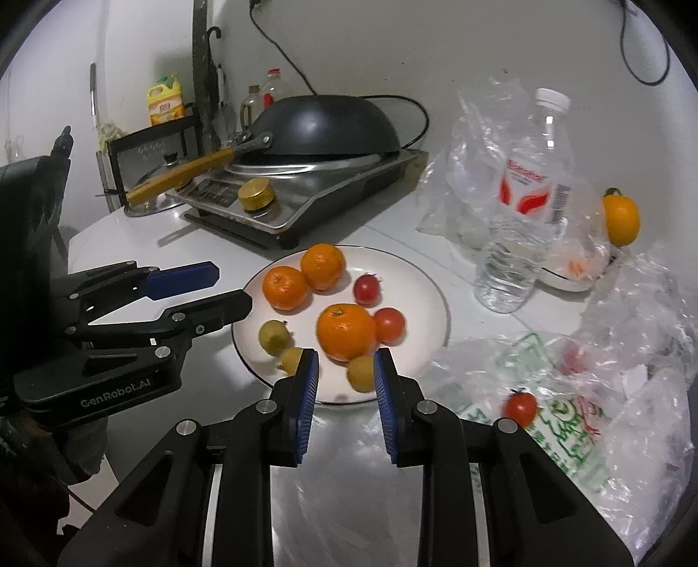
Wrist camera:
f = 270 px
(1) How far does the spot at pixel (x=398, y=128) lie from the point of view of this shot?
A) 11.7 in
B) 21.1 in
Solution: B)
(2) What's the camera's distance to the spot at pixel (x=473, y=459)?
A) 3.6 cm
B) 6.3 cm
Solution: B)
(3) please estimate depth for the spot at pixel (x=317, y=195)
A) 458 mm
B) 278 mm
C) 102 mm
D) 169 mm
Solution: B)
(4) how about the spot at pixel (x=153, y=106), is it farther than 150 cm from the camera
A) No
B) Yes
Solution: A)
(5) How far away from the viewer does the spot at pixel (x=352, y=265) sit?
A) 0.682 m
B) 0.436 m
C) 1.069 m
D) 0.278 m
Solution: D)
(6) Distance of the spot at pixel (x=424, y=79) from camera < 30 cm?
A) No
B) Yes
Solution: A)
